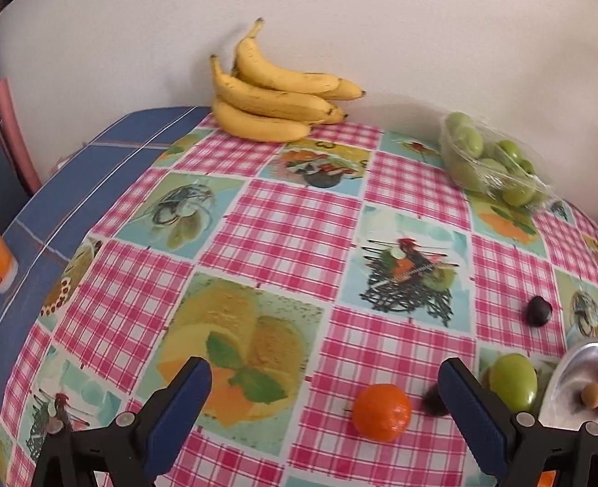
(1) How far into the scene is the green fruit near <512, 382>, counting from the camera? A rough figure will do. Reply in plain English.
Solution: The distance between the lens and the green fruit near <512, 382> is 13 cm.
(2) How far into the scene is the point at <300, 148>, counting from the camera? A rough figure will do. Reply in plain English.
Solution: The distance between the lens and the point at <300, 148> is 36 cm.
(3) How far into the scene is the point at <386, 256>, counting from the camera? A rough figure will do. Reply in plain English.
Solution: The distance between the lens and the point at <386, 256> is 24 cm.
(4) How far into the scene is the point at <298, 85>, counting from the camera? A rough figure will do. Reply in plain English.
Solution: The distance between the lens and the point at <298, 85> is 34 cm.
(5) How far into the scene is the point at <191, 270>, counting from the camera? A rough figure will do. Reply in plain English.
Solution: The distance between the lens and the point at <191, 270> is 23 cm.
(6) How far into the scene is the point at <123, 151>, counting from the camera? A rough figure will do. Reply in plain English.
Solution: The distance between the lens and the point at <123, 151> is 40 cm.
